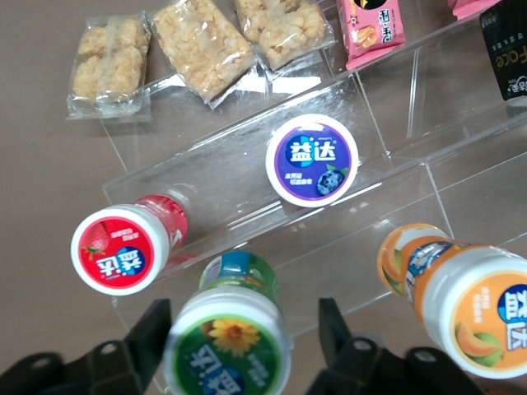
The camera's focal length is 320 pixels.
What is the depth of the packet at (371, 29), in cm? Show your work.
True size: about 5.1 cm
Edges: (343, 34), (402, 25)
Size in pixels = sqrt((402 - 343)^2 + (34 - 25)^2) = 60 px
Distance from the camera = focal length * true size / size in pixels = 320 * 5.1 / 60 = 27.2 cm
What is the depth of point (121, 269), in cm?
19.0
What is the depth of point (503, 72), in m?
0.243
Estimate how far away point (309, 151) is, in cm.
18.4
